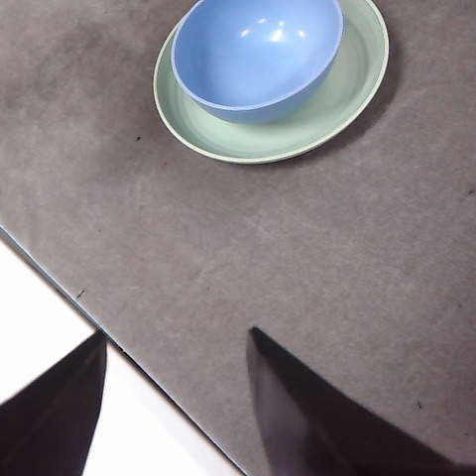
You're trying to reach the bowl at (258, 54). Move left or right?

right

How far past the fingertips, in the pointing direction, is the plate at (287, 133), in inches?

11.2 in

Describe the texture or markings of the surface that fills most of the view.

It is a mottled grey-brown with a few small dark specks.

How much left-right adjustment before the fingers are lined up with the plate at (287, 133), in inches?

right by 3.8 in

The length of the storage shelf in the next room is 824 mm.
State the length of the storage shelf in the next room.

824 mm

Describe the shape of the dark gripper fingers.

They taper to pointed tips.

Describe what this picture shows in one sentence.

A blue bowl sits on a pale green plate on a grey-brown surface, with two dark gripper fingers visible at the bottom of the view.

